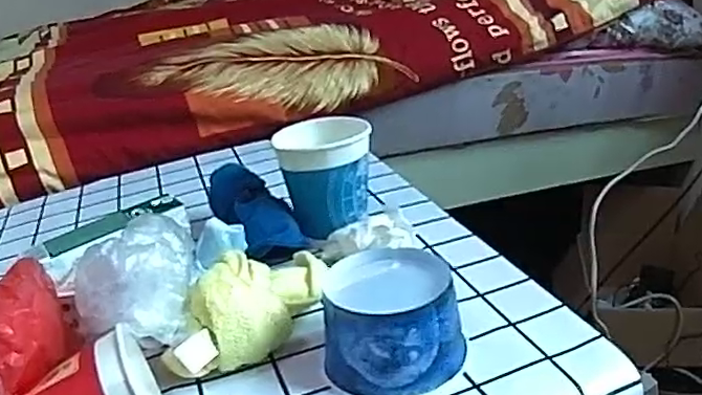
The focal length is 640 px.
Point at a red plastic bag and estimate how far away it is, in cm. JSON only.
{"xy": [22, 336], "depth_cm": 26.3}
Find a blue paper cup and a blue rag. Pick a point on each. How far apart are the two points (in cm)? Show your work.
Blue paper cup: pixel (394, 342), depth ≈ 31.3 cm
Blue rag: pixel (243, 199), depth ≈ 47.3 cm
Gap across the image ≈ 15.9 cm
Depth gap = 47.3 − 31.3 = 16.0 cm
Distance = √(gap across the image² + depth gap²) = √(15.9² + 16.0²) = 22.6 cm
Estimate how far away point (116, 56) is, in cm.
78.4
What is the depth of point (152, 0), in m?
1.669
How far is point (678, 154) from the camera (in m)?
1.133
